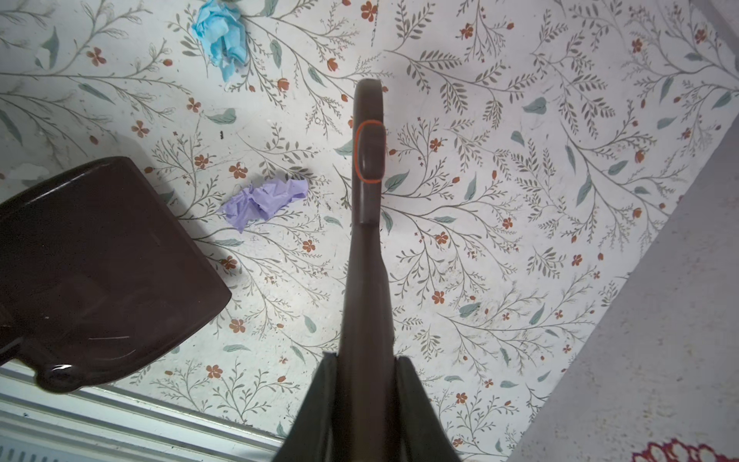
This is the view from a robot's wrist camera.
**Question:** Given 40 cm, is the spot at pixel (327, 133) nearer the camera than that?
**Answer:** Yes.

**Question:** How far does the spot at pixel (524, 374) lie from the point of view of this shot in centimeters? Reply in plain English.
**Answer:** The spot at pixel (524, 374) is at a depth of 39.3 cm.

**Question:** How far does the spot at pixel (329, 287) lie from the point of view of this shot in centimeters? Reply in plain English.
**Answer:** The camera is separated from the spot at pixel (329, 287) by 31.4 cm.

